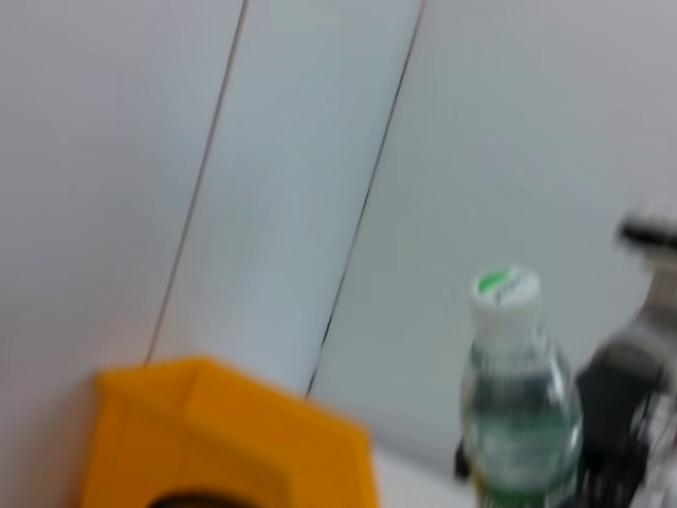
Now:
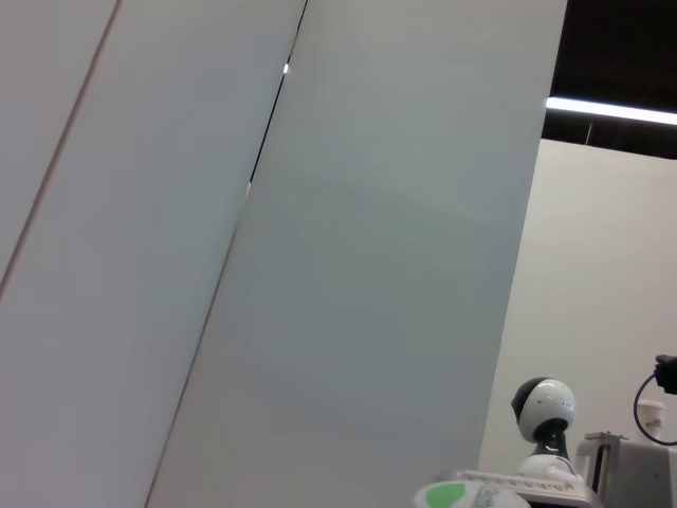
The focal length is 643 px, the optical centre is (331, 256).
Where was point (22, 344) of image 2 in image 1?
[240, 148]
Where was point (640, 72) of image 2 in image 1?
out of view
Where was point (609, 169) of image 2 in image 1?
out of view
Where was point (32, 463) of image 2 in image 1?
[253, 250]
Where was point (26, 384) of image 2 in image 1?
[245, 184]
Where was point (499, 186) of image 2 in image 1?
out of view
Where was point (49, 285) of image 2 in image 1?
[257, 94]
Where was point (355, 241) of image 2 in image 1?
[544, 38]
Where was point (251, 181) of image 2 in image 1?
out of view
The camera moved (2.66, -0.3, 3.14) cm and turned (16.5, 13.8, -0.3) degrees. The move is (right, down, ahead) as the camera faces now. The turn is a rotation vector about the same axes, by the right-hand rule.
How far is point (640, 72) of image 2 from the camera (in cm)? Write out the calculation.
Match in image 1: out of view, so can't triangulate
Depth by eye ~ 344.7 cm
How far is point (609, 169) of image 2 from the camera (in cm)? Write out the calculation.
Match in image 1: out of view, so can't triangulate
Depth by eye ~ 293.6 cm
